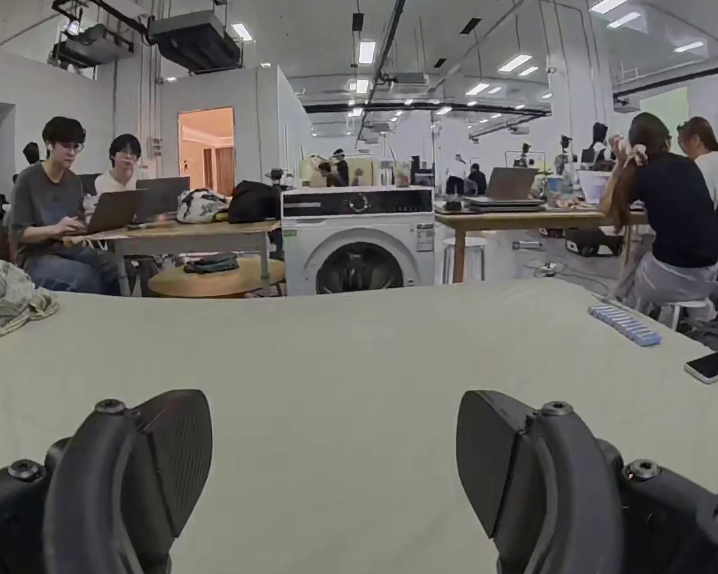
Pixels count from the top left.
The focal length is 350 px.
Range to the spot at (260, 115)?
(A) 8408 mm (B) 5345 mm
B
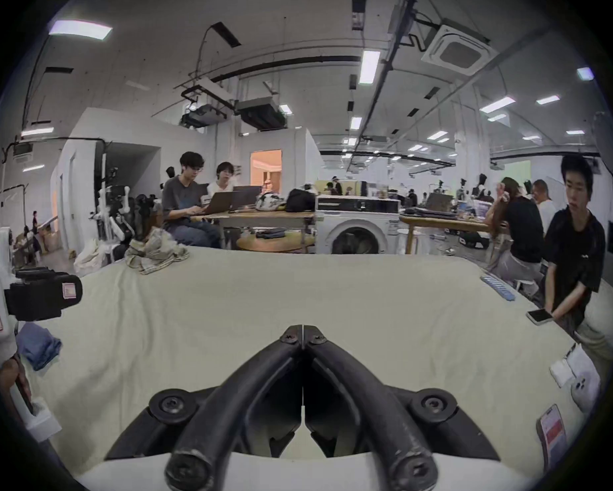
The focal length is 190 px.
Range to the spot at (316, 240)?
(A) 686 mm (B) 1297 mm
B
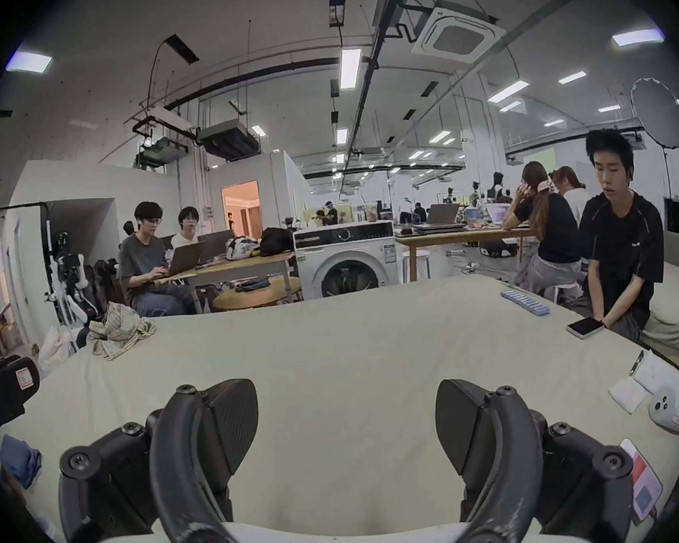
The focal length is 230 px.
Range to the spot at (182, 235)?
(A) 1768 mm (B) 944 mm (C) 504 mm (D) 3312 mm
A
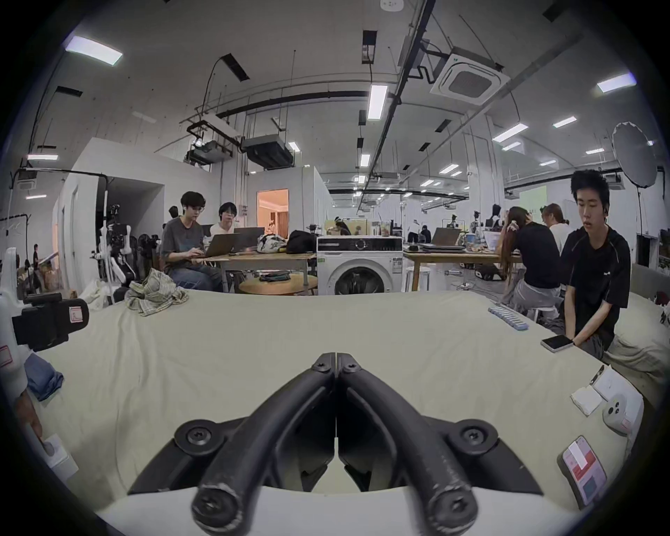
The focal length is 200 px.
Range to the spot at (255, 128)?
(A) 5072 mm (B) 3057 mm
A
